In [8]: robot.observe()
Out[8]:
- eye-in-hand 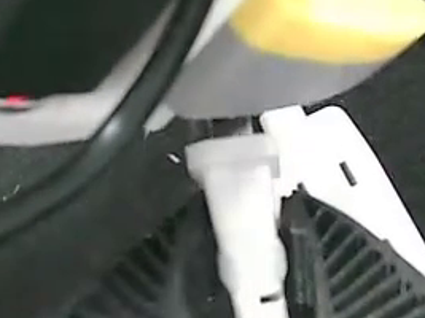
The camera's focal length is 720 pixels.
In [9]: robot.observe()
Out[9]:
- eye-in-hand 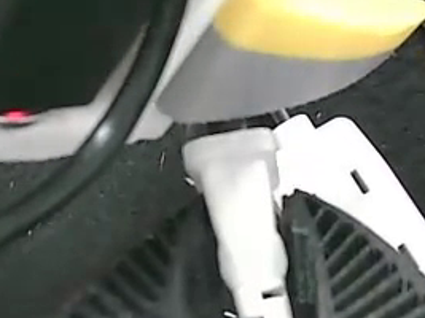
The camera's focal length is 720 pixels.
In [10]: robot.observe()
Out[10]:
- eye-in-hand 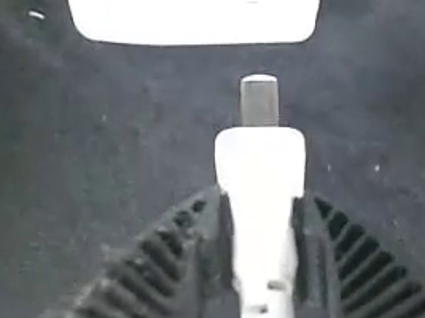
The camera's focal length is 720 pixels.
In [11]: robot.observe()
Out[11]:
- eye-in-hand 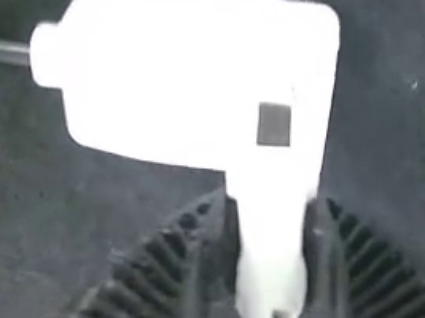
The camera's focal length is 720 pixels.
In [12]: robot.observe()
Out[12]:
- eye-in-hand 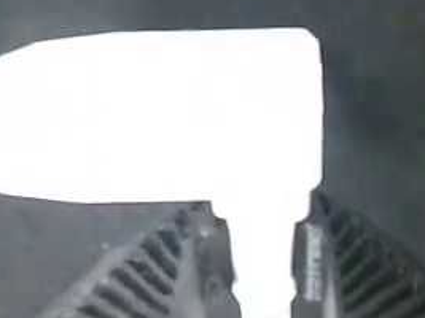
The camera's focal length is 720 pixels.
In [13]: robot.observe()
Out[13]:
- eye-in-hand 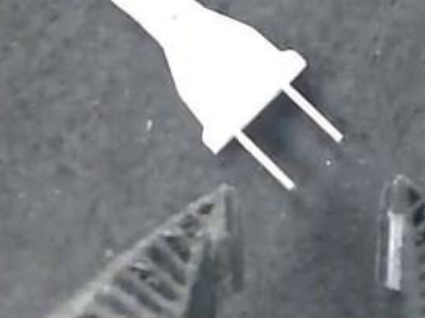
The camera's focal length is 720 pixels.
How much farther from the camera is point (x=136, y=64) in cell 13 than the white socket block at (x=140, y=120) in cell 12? 1.5 in
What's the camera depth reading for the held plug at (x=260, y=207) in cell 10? approximately 5.0 in
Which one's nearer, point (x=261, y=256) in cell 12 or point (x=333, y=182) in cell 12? point (x=261, y=256) in cell 12
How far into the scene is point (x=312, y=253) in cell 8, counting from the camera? approximately 4.4 in
